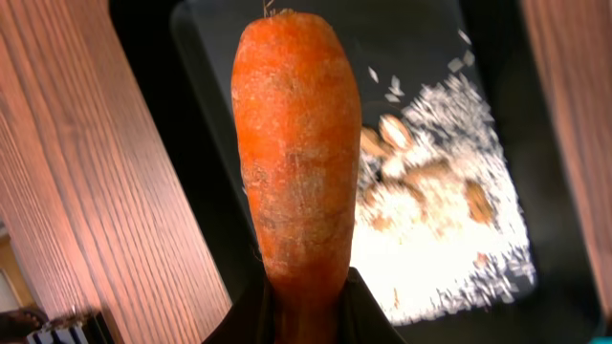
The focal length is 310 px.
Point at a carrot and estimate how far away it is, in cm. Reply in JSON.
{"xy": [296, 104], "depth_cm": 5.8}
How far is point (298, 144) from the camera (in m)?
0.060
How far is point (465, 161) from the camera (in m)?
0.181
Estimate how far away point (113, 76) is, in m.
0.218
